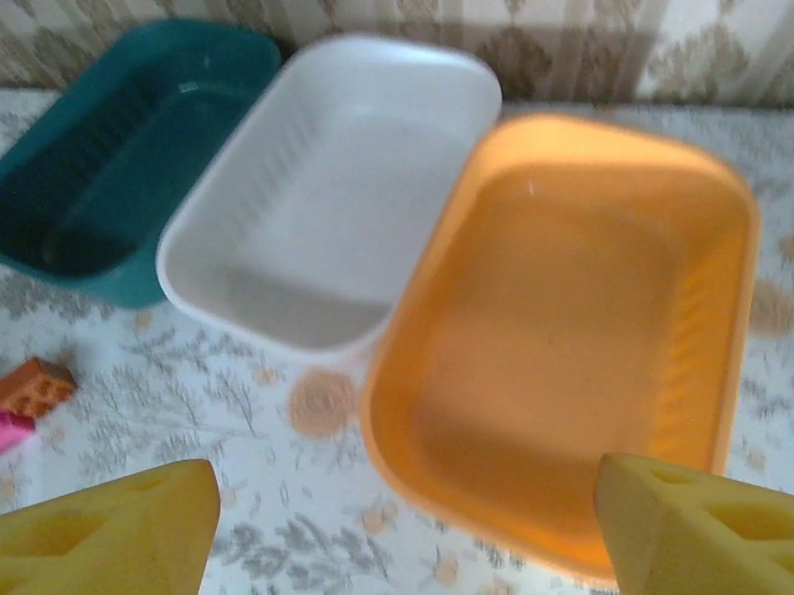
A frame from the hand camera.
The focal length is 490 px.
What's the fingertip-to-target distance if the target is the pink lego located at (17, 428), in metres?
0.337 metres.
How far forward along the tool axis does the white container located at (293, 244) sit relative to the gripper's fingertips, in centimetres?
27.7 centimetres.
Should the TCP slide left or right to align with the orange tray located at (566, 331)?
Right.
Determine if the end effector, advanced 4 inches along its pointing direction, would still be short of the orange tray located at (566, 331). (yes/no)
Yes.
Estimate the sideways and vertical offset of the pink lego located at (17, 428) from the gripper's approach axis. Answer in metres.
0.249 metres left, 0.138 metres down.
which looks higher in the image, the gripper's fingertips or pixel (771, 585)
The gripper's fingertips.
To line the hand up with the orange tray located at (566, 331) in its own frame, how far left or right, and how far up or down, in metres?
0.105 metres right, 0.078 metres down.
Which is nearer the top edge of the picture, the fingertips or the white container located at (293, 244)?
The white container located at (293, 244).
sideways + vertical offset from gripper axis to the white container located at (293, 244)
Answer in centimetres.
7.9 centimetres left, 4.6 centimetres down.
